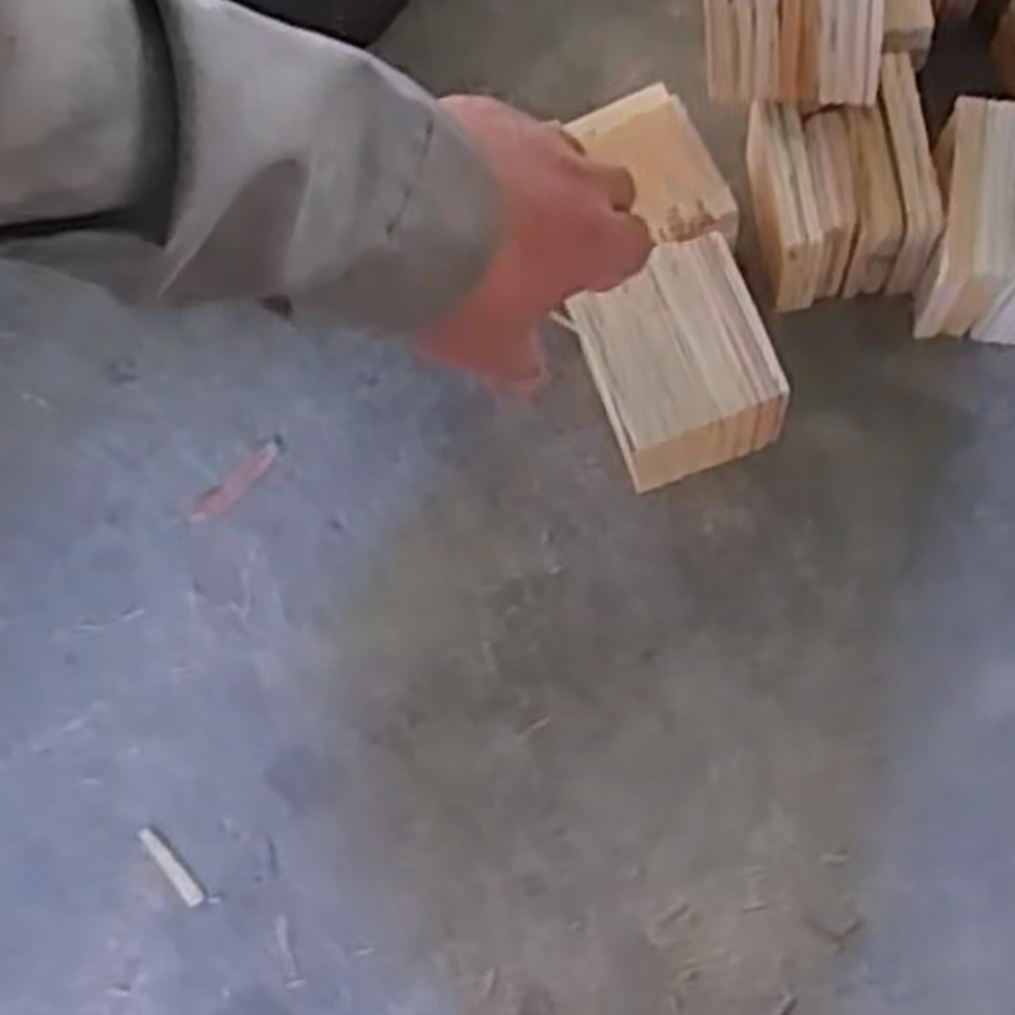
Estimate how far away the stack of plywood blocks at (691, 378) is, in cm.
62.8
